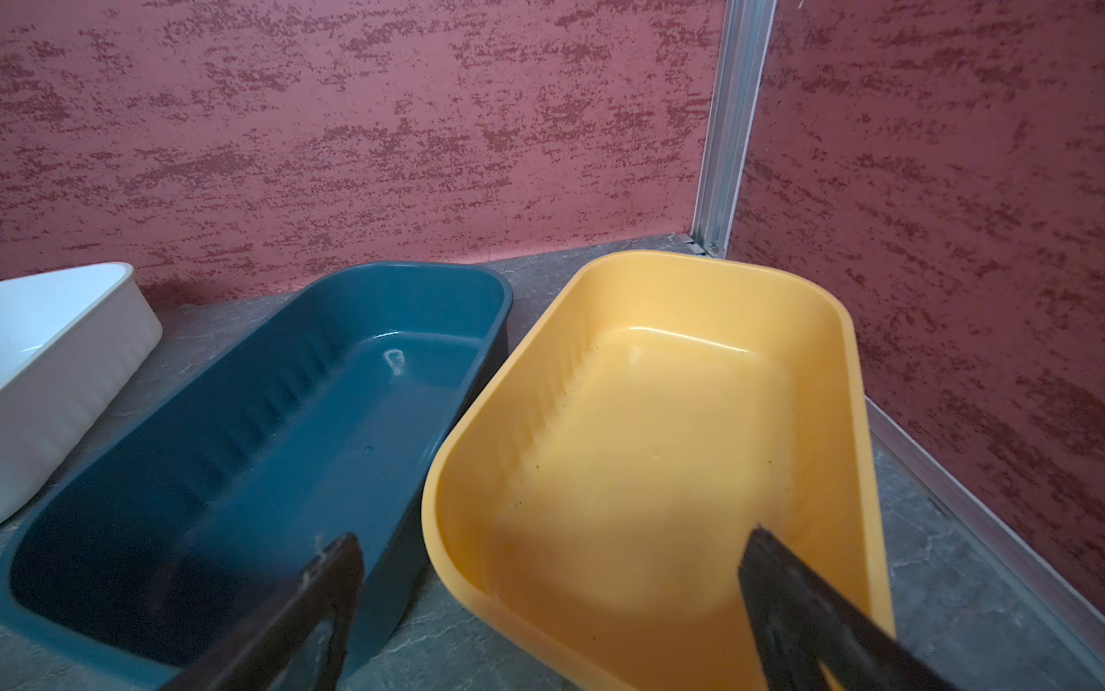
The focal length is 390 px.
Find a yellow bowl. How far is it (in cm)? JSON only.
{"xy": [657, 448], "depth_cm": 23.4}
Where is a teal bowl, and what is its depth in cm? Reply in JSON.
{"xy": [269, 419], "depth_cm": 26.1}
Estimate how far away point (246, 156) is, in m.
0.38
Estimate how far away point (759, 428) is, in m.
0.24
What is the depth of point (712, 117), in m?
0.42
